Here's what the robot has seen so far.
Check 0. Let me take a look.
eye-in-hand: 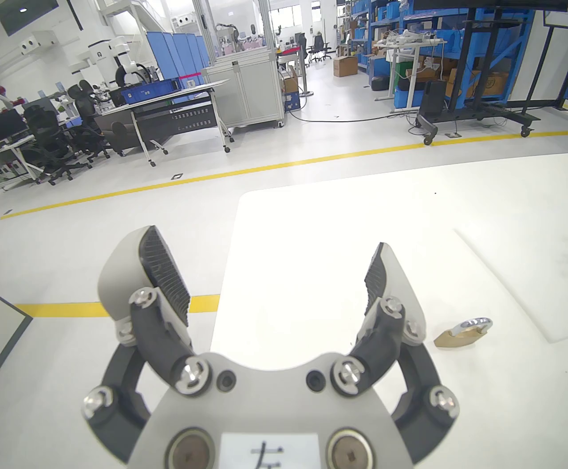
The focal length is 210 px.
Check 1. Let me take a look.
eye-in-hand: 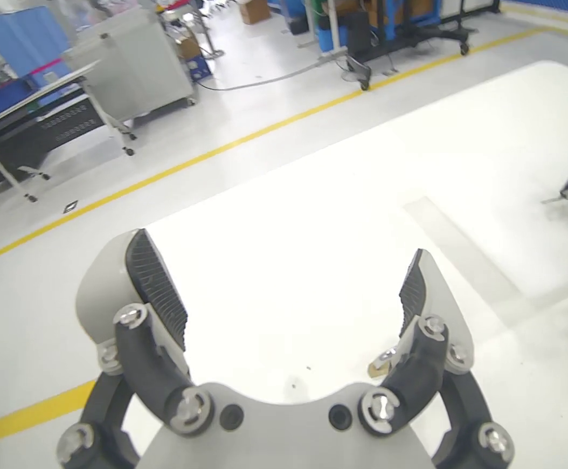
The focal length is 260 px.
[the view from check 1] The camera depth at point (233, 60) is 12.2 feet.
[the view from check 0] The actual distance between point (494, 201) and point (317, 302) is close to 1.3 feet.
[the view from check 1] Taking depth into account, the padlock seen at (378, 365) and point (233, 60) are 14.6 feet apart.
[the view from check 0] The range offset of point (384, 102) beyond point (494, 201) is 9.0 feet.
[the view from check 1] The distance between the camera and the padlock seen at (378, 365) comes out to 0.8 feet.
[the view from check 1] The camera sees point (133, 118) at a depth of 10.3 feet.
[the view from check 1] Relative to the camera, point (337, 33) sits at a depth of 8.7 feet.
